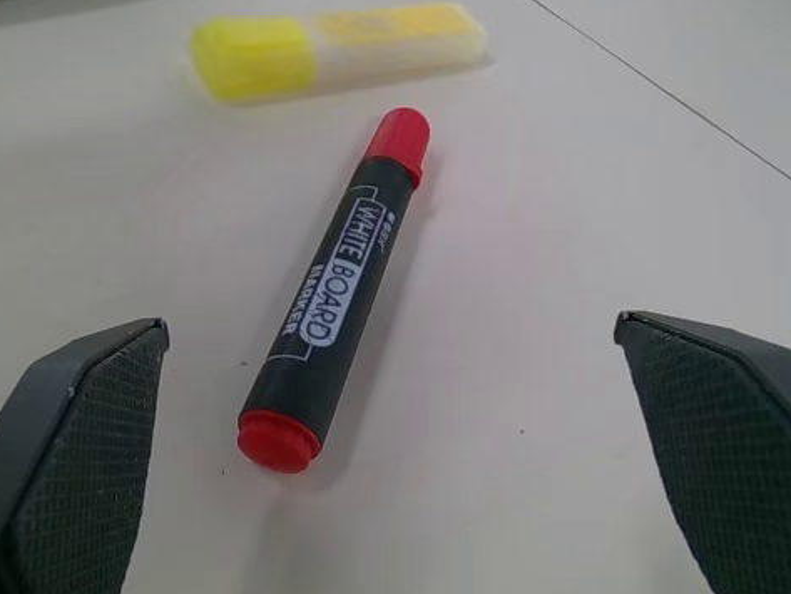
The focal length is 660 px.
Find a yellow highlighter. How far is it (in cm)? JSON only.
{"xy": [246, 59], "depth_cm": 19.7}
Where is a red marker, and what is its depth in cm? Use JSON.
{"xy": [295, 395], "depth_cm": 12.5}
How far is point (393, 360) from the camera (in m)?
0.16
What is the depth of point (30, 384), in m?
0.07
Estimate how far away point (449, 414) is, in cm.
15.5
